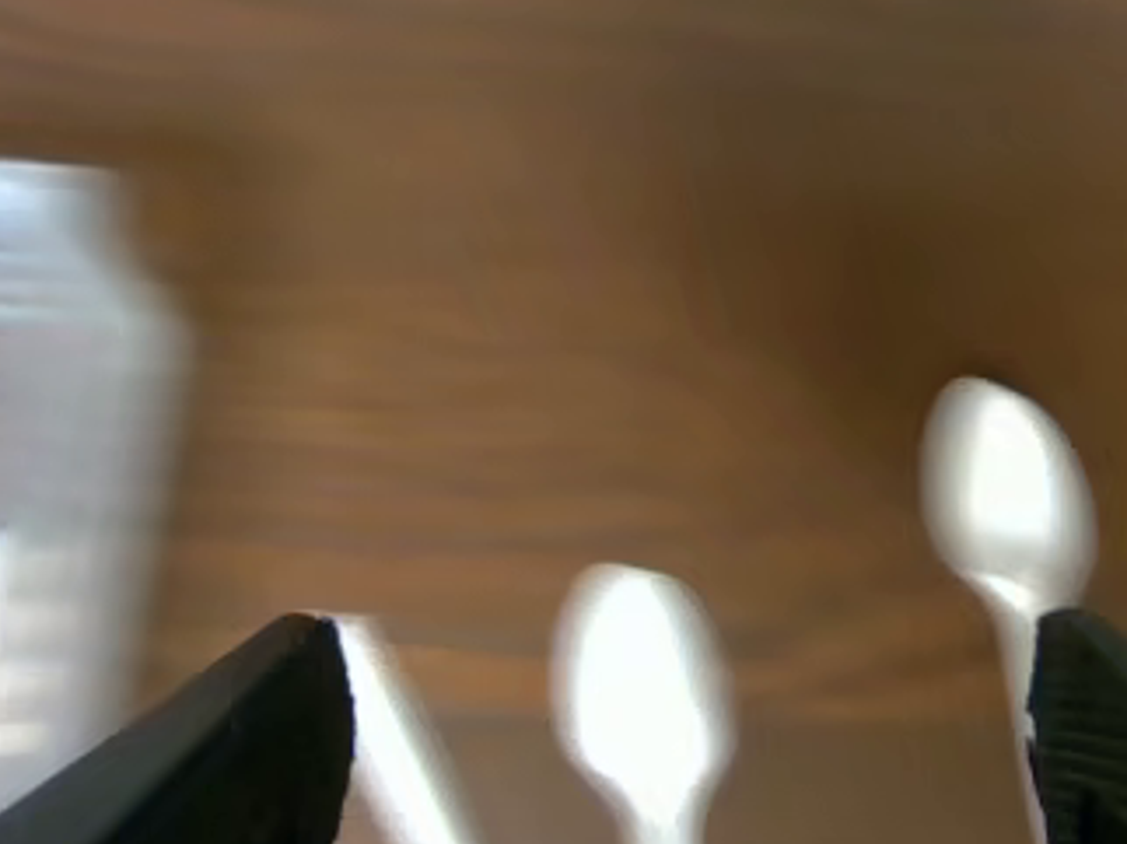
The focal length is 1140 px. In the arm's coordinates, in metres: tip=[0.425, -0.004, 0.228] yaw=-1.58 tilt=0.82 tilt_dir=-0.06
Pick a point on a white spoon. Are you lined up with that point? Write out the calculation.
White spoon: pixel (645, 719)
Going straight down, the gripper lands at: (628, 740)
Gap right in the image ≈ 0.004 m
Gap up in the image ≈ 0.005 m
Image right, in the arm's axes = (cos(yaw), sin(yaw)) = (cos(-1.58), sin(-1.58)) = (-0.009, -1.000)
Image up, in the arm's axes = (-sin(yaw), cos(yaw)) = (1.000, -0.009)
Move = gap right × image right + gap up × image up = 0.004 × (-0.009, -1.000) + 0.005 × (1.000, -0.009) = (0.005, -0.004) m
Target = tip + move = (0.425, -0.004) + (0.005, -0.004) = (0.430, -0.008) m
Length of the move = √(0.005² + (-0.004)²) = 0.006 m
Lined up (within 0.02 m)? 0.006 < 0.02, so yes
